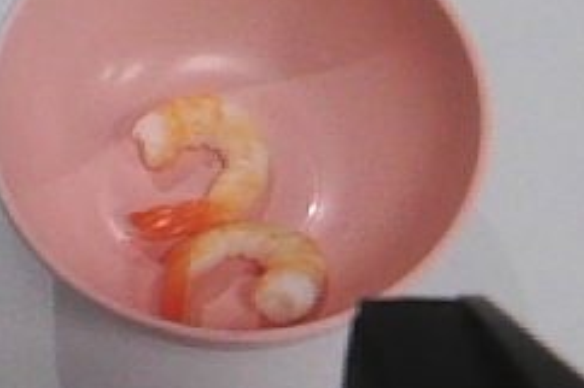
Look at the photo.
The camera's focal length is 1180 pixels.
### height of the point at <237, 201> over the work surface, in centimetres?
Relative to the work surface, the height of the point at <237, 201> is 1.6 cm.

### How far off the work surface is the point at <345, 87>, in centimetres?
Relative to the work surface, the height of the point at <345, 87> is 2.3 cm.

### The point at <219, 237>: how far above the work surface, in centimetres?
Measured up from the work surface, the point at <219, 237> is at 2.1 cm.

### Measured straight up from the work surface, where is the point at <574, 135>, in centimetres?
The point at <574, 135> is 0.0 cm above the work surface.

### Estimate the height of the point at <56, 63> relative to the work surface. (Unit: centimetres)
The point at <56, 63> is 4.3 cm above the work surface.

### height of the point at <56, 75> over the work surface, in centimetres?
Measured up from the work surface, the point at <56, 75> is at 4.1 cm.

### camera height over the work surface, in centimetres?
The camera is 33.7 cm above the work surface.

